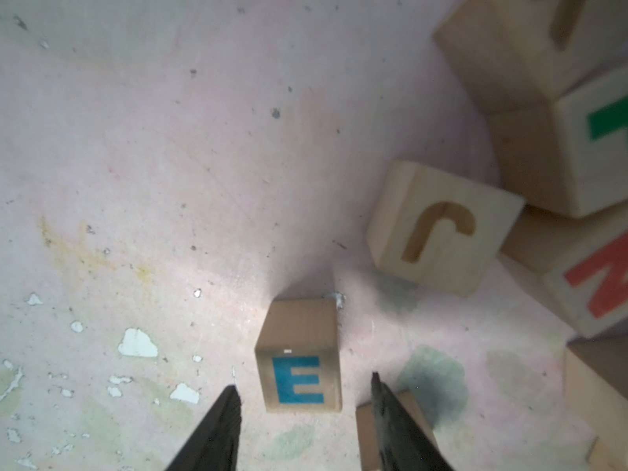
Which way is the spare blocks at (445, 228), left or right of the gripper jaws? right
wrist view, how much up or down to line the jaws with the spare blocks at (445, 228)? 5.9 cm up
